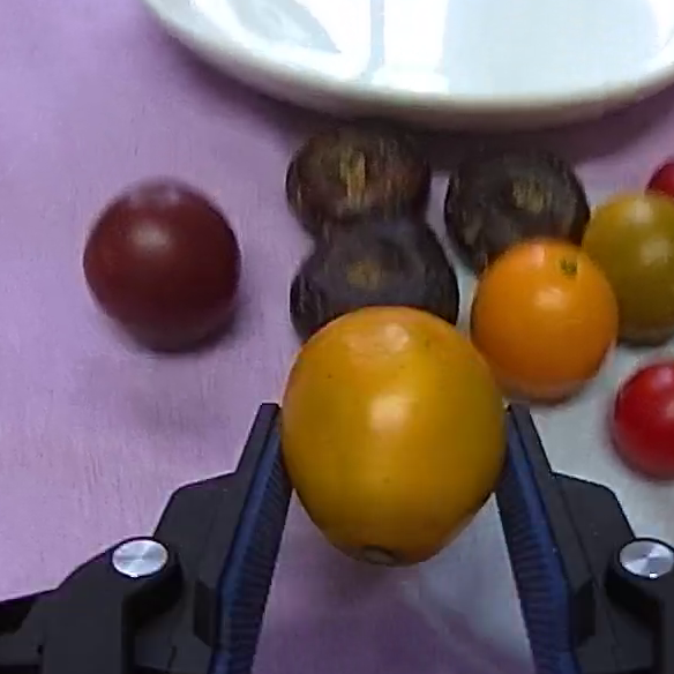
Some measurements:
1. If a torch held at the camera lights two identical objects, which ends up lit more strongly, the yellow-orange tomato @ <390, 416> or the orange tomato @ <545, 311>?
the yellow-orange tomato
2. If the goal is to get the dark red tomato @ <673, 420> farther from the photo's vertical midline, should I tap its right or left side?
left
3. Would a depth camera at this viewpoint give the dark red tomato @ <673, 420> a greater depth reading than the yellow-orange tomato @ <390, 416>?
yes
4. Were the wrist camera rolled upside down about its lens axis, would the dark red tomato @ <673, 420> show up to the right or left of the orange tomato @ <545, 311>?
left
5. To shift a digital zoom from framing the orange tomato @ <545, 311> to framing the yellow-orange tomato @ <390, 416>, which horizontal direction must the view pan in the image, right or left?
left
